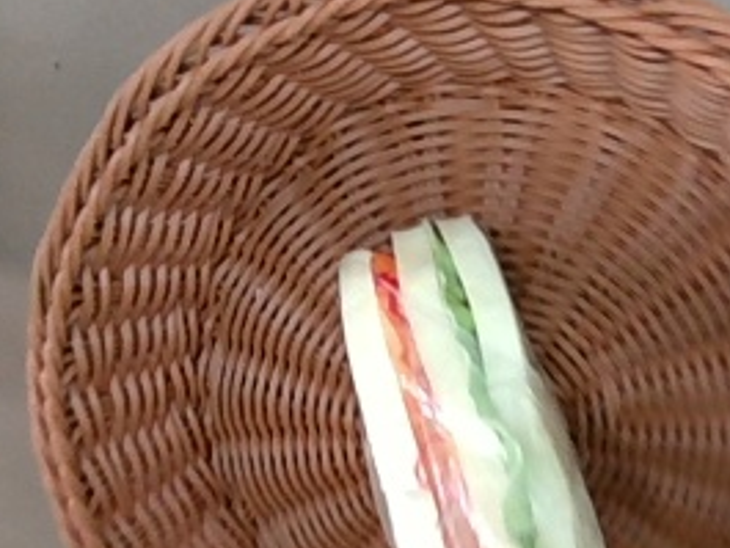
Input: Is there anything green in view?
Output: Yes, there is.
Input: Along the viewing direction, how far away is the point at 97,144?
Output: Its depth is about 13.4 inches.
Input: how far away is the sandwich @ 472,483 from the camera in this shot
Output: It's roughly 11.1 inches from the lens.
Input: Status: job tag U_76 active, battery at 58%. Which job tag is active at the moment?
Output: The active job tag is U_76.
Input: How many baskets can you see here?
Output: Just one.
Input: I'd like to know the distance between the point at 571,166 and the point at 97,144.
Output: Roughly 5.6 inches.
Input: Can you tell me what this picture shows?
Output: A sandwich with white bread and red and green fillings, in clear wrapping, lies in a round brown woven basket on a grey surface.
